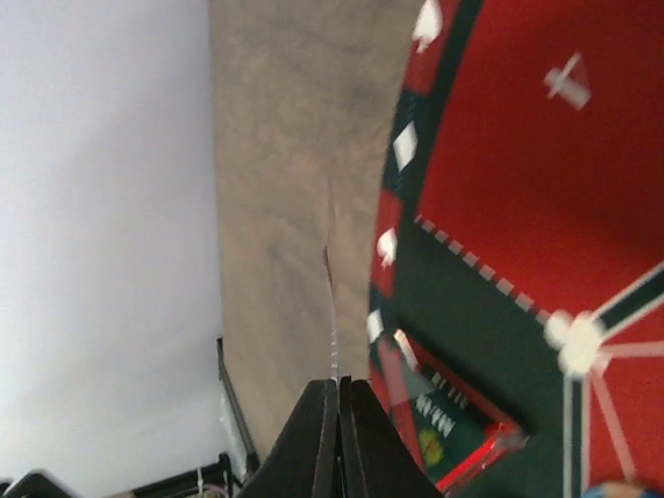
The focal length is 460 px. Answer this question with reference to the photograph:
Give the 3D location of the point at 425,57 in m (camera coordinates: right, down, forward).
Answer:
(0.031, -0.063, 0.149)

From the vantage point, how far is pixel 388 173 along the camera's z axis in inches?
7.07

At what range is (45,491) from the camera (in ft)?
0.897

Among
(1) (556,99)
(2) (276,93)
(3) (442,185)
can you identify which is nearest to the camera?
(1) (556,99)

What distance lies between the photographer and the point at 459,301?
0.150 meters

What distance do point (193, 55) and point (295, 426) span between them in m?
0.535

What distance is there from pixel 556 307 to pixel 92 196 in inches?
21.80

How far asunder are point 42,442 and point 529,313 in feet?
2.525

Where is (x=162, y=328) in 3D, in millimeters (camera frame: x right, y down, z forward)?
(-247, 116, 661)

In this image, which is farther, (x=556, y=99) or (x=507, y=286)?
(x=507, y=286)

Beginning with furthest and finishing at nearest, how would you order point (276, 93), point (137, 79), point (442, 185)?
1. point (137, 79)
2. point (276, 93)
3. point (442, 185)

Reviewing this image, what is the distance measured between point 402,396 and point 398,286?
44 millimetres

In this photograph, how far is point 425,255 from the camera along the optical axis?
0.164 metres

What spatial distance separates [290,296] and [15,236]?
399mm

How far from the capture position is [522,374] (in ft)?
0.422

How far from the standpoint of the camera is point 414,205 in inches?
6.53

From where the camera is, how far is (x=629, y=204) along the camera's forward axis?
94mm

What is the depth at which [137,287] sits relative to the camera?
0.617 metres

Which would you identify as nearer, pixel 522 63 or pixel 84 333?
pixel 522 63

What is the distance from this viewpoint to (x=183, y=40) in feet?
1.660

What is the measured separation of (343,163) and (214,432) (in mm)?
709

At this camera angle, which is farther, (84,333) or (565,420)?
(84,333)

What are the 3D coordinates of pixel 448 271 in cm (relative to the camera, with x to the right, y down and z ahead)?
(3.9, 0.8, 15.3)
